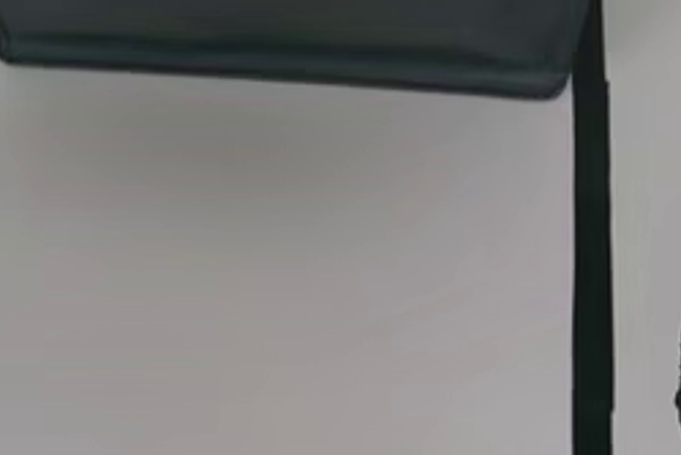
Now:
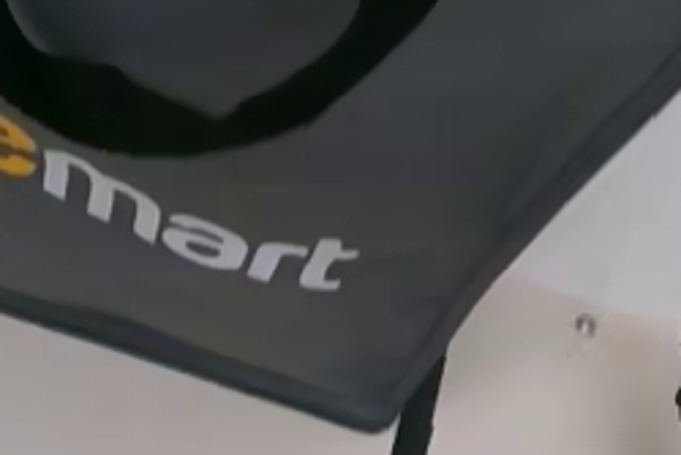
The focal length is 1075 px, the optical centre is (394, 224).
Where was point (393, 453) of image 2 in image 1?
[575, 118]
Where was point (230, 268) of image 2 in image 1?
out of view
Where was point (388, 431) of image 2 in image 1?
[563, 95]
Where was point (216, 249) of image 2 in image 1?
out of view
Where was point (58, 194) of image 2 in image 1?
out of view
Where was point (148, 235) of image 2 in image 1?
out of view
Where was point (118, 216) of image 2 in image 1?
out of view
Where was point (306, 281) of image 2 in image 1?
out of view
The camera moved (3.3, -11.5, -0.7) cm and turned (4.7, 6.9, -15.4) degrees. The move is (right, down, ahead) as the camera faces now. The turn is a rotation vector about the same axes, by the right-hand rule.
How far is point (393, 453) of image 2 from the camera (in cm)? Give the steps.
Same point in image 1: (575, 118)
Lens distortion: small
With the camera's turn undone = (575, 118) rotated by (-4.7, -6.9, 15.4) degrees = (454, 240)
Disparity in y = 240 - 453 = -213 px
Pixels from centre = 240 - 224 = 16 px
Depth = (focal length × move down - pixels from centre × move ahead) / disparity = (1075 × (-11.5) - 16 × (-0.7)) / (-213) = (-12362.5 - (-11.2)) / (-213) = -12351.3 / (-213) = 58.0 cm
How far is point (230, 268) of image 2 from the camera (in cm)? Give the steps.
Same point in image 1: out of view, so can't triangulate
Estimated depth ≈ 39.9 cm
